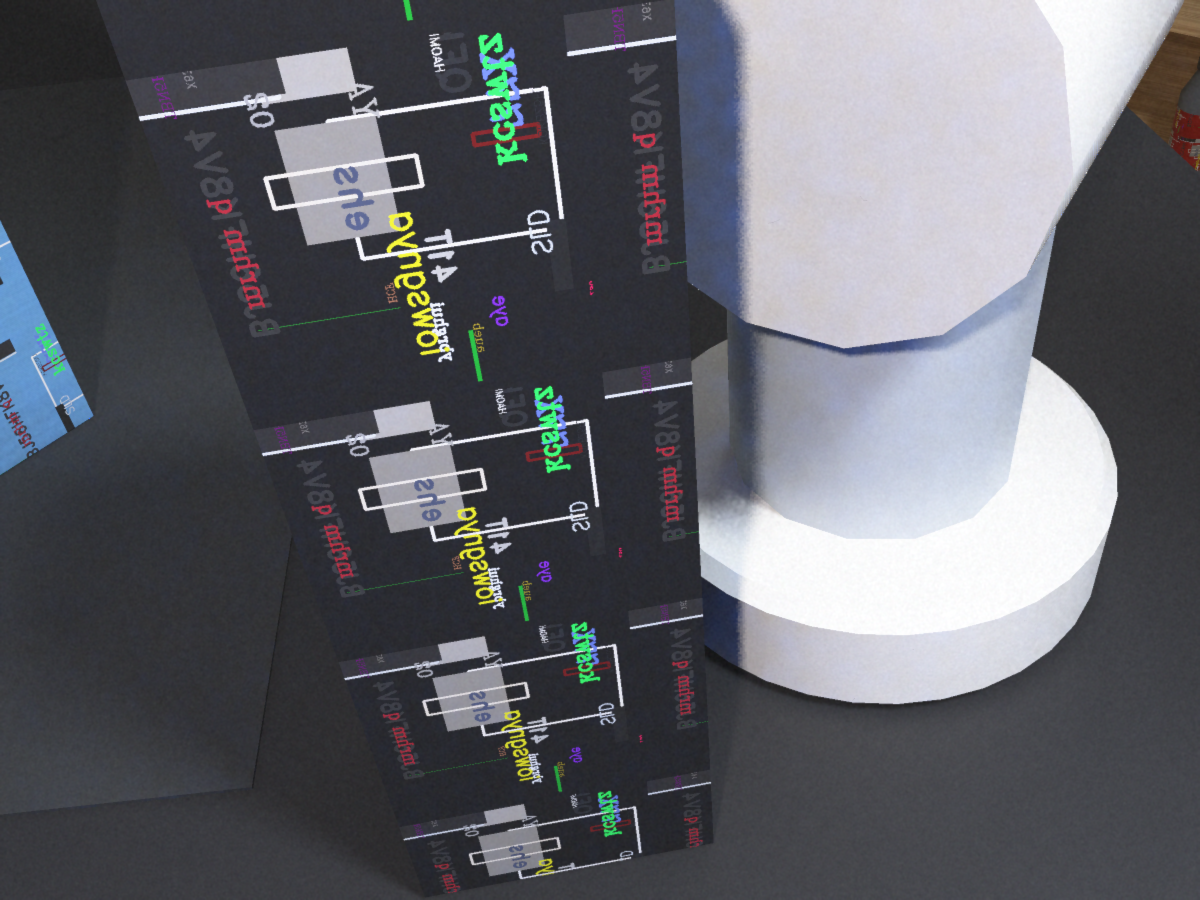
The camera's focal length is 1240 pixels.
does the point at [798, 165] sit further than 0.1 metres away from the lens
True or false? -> true
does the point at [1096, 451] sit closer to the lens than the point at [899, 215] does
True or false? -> false
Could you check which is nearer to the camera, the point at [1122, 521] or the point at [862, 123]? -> Looking at the point at [1122, 521] and the point at [862, 123], what sits nearer the lens is the point at [862, 123].
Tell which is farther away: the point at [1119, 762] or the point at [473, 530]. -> Of the point at [1119, 762] and the point at [473, 530], the one farther from the camera is the point at [1119, 762].
